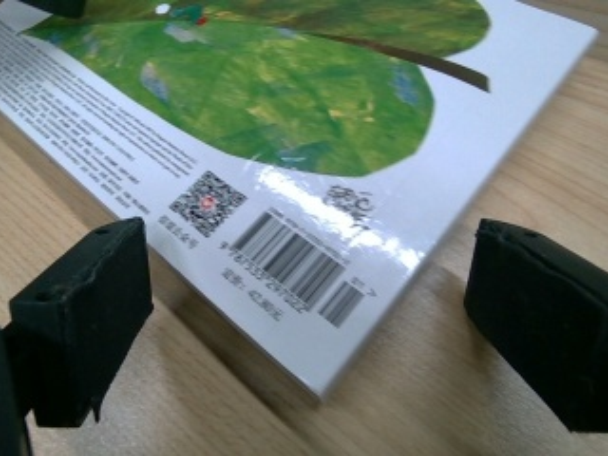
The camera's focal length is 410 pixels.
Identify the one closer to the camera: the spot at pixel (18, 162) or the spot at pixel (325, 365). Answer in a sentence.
The spot at pixel (325, 365) is in front.
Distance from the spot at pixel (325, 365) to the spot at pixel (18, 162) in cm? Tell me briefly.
Around 12 centimetres, point to point.
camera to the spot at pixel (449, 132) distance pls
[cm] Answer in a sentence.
It's 11 centimetres away.
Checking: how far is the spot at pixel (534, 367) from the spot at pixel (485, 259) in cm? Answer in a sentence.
It's about 2 centimetres.
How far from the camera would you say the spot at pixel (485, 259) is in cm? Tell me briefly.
Approximately 9 centimetres.
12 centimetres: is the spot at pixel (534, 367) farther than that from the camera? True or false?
false
